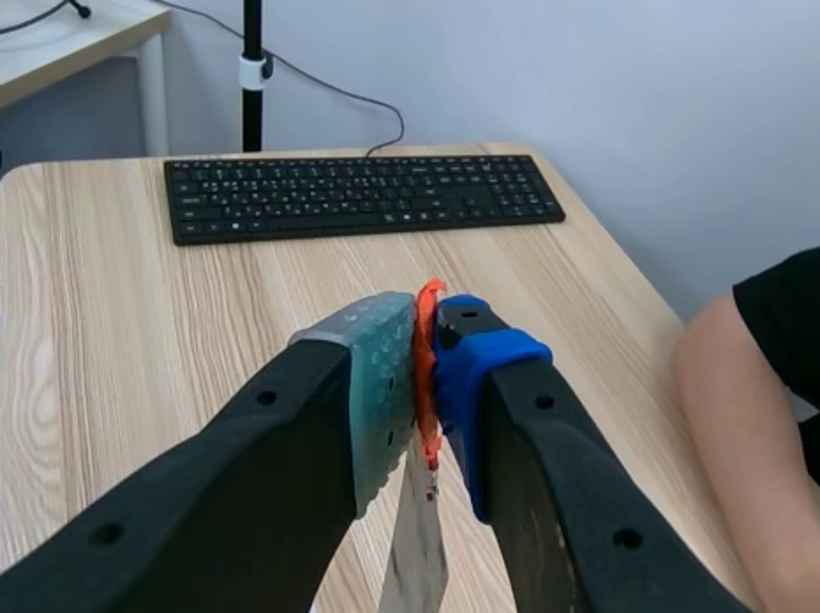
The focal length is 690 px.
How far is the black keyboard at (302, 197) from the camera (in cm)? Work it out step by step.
Real size ≈ 40.2 cm
Endpoints: (169, 203), (546, 188)
Size in pixels = √((546 − 169)² + (203 − 188)²) = 377 px
Distance from the camera = focal length × real size ÷ size in pixels = 690 × 40.2 ÷ 377 = 73.6 cm
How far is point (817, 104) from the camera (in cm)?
72.6
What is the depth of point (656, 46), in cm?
75.8
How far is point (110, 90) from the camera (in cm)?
98.2
